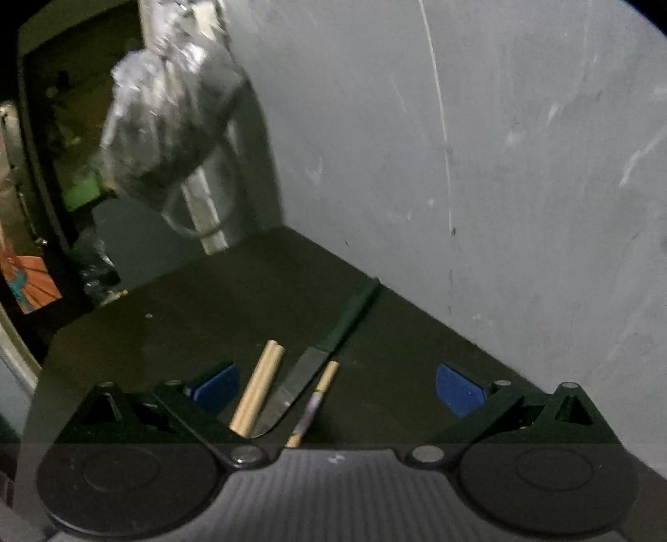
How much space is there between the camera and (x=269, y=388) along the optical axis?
0.225 m

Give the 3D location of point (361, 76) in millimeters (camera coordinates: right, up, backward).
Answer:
(18, 170, -202)

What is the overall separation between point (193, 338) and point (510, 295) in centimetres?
28.8

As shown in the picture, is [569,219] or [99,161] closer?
[569,219]

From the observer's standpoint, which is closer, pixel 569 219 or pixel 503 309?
pixel 569 219

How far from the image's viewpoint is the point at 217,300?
347 millimetres

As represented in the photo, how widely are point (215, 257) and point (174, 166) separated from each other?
0.156m

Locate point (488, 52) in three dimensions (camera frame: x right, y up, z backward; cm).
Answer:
(7.8, 12.4, -11.1)

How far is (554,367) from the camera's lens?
0.534 feet

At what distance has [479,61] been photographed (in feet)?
0.391

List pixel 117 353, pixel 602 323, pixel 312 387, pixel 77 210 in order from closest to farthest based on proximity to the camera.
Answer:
pixel 602 323 < pixel 312 387 < pixel 117 353 < pixel 77 210

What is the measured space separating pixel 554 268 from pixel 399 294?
168mm

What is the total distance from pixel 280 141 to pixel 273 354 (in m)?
0.305

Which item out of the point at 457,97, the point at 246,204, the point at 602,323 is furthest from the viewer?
the point at 246,204

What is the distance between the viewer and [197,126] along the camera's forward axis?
344 millimetres

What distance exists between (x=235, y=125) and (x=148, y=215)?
0.582 meters

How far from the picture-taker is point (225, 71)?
340mm

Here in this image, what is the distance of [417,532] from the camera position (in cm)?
3.4

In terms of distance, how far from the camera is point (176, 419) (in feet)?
0.207

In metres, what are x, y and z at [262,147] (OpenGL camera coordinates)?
(-0.127, 0.239, -0.468)

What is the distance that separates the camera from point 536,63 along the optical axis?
0.093 m

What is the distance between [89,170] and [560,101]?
2067 millimetres

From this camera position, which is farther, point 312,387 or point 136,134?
point 136,134
